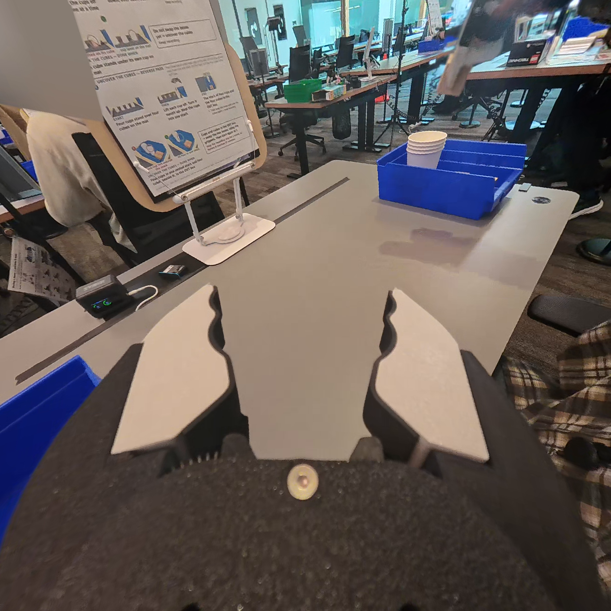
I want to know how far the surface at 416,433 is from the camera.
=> around 6.2cm
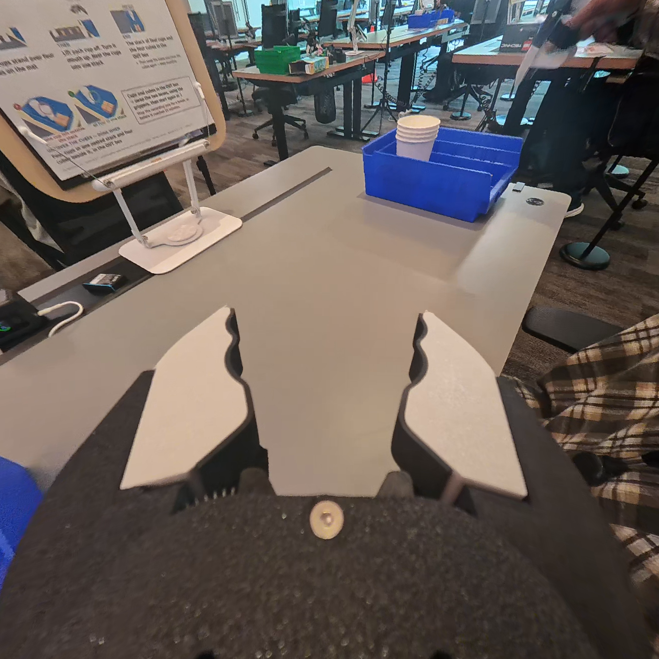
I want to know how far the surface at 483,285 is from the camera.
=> around 45.8cm
